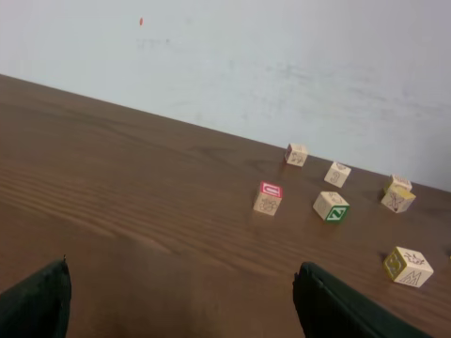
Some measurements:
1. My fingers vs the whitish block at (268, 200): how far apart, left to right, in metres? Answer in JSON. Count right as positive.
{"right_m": 0.113}
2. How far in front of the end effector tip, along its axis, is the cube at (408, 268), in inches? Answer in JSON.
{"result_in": 7.3}
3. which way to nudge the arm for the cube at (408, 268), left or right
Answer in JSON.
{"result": "right"}
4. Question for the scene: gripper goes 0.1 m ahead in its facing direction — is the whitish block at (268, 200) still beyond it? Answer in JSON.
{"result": true}
